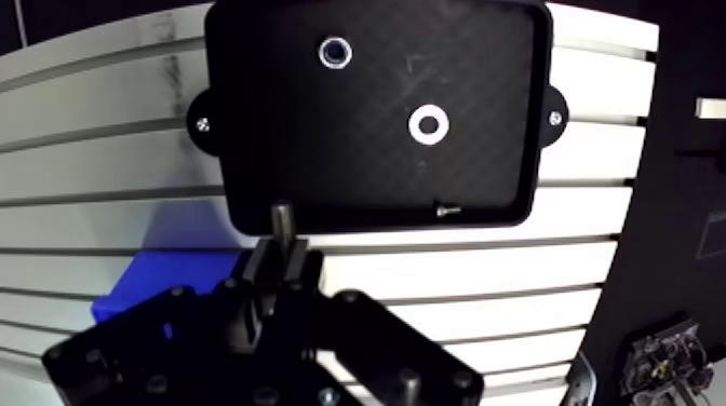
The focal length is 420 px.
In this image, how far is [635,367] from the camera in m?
1.66

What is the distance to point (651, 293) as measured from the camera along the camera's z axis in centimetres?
158.1

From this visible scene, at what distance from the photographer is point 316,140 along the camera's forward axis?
0.818ft

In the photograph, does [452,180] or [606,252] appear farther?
[606,252]

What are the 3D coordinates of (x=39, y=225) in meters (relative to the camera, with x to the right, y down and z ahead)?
(-0.274, 0.009, 0.278)

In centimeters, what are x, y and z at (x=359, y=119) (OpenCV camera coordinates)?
(0.0, -5.7, 24.4)

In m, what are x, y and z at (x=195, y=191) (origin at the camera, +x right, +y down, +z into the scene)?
(-0.114, -0.016, 0.272)

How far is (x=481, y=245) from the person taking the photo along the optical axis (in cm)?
29.9

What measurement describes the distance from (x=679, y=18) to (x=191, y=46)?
1583 mm

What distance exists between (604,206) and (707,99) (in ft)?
4.99

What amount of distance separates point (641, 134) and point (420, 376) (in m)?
0.27

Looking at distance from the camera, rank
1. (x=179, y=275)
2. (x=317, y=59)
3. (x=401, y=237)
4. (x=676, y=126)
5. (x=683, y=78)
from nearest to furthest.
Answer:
(x=317, y=59), (x=179, y=275), (x=401, y=237), (x=683, y=78), (x=676, y=126)

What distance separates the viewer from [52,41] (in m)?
0.21

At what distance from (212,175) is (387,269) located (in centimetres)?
14.1

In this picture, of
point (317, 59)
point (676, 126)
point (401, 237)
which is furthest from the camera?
point (676, 126)

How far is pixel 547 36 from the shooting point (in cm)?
20.7

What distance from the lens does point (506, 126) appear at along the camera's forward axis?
0.25m

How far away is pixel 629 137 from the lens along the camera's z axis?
25.5cm

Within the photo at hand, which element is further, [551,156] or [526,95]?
[551,156]

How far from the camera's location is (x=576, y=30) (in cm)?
22.0

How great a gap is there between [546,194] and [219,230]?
23.5cm

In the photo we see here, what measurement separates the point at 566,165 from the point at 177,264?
28.4 centimetres

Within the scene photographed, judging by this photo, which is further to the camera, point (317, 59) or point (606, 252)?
point (606, 252)
